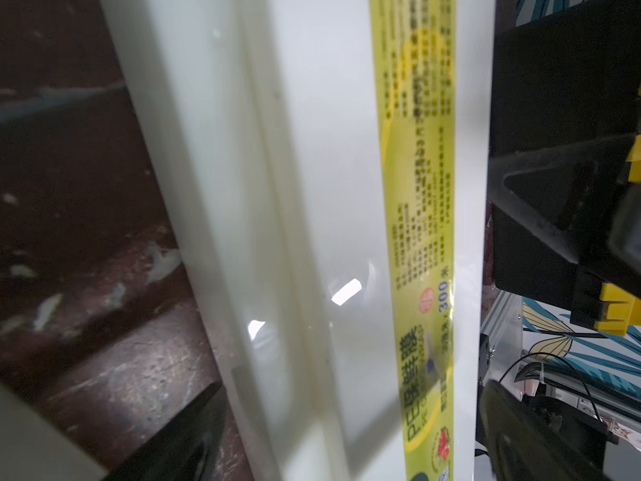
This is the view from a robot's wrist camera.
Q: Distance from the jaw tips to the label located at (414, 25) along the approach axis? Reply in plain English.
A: Counting only the direction the gripper points, the label located at (414, 25) is ahead of the jaw tips by 13 millimeters.
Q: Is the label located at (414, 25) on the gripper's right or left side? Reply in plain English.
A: For alignment with the label located at (414, 25), the direction of travel is right.
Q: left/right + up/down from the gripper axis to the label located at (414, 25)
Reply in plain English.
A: To line the gripper up with the label located at (414, 25) in its own frame, it should move 14 millimeters right and 101 millimeters up.
